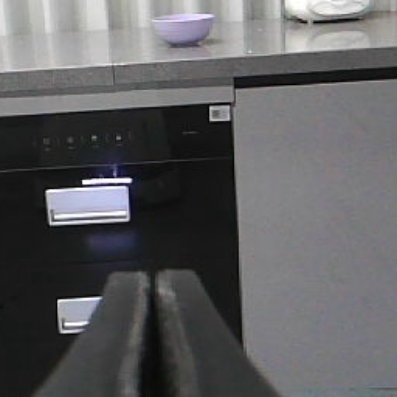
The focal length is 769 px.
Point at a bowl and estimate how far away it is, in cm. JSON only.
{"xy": [182, 27], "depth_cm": 155.9}
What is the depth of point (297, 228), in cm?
150.5
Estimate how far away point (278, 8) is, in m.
2.027
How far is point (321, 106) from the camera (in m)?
1.438
